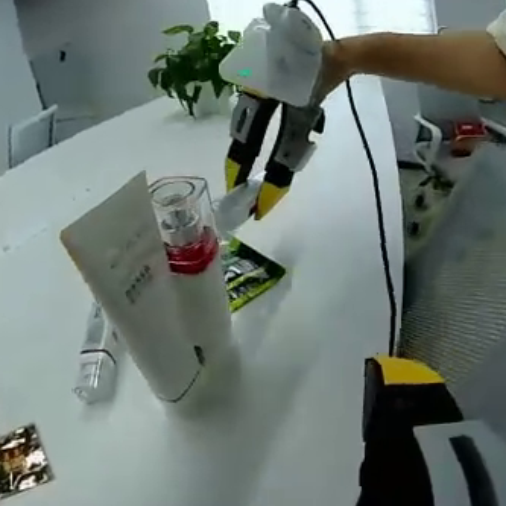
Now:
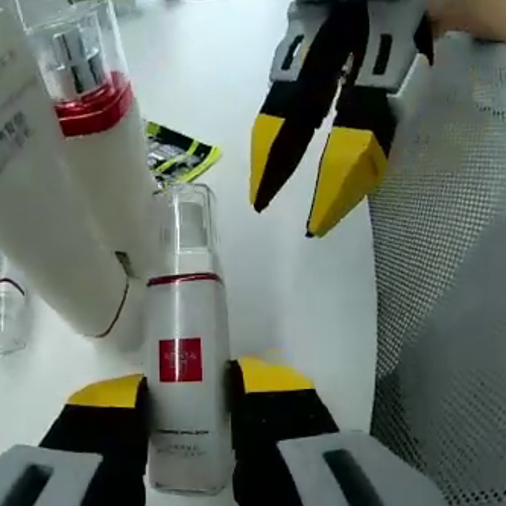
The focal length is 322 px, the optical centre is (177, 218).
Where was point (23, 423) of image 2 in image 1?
[94, 454]
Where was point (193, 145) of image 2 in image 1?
[266, 262]
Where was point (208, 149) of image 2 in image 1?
[278, 268]
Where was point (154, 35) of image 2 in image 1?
hidden
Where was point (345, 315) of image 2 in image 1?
[357, 412]
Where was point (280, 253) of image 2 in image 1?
[317, 360]
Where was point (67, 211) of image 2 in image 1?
[168, 323]
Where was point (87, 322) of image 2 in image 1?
[165, 391]
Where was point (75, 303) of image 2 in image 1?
[161, 377]
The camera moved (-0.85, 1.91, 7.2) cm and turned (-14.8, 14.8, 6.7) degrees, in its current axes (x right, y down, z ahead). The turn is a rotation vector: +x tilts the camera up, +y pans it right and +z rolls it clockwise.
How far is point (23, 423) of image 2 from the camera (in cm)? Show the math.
Match in image 1: (94, 454)
Lens distortion: too large to triangulate
Depth by eye ~ 15.0 cm
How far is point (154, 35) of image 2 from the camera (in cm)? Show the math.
Match in image 1: hidden, so can't triangulate
Depth by eye ~ 61.9 cm
